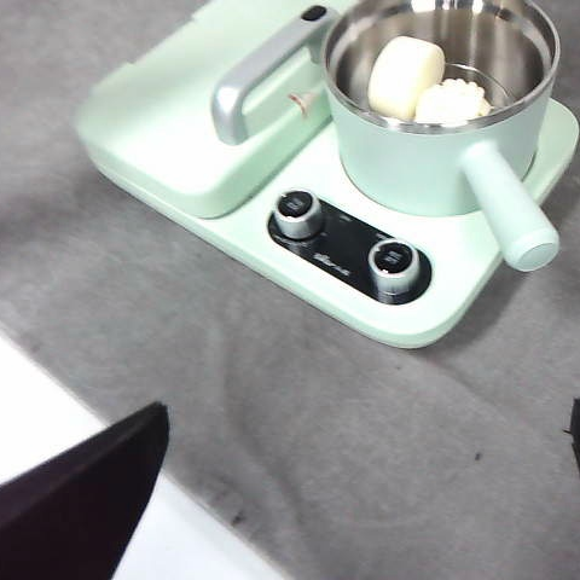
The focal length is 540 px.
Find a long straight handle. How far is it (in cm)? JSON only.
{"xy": [510, 206], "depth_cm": 31.6}
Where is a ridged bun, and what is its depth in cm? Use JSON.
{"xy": [454, 102], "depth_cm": 37.7}
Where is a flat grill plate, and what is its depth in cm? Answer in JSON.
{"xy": [179, 109], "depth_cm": 43.3}
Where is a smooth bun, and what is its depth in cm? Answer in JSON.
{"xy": [404, 75], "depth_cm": 38.5}
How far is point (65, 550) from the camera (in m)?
0.09
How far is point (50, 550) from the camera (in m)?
0.09
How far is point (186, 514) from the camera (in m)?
0.35
